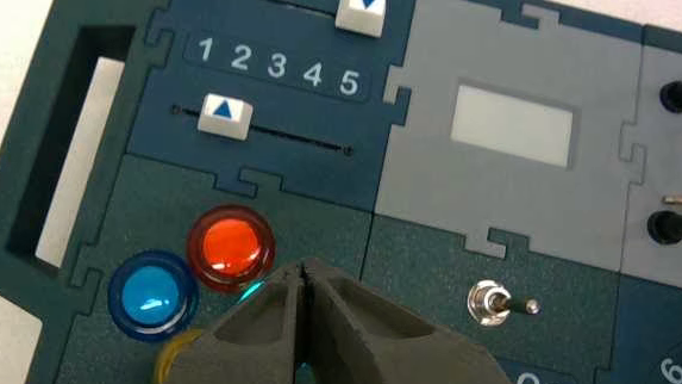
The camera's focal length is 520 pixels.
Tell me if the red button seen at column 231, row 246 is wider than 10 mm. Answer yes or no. yes
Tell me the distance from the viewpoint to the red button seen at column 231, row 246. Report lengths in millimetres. 188
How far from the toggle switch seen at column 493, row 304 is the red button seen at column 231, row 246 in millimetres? 99
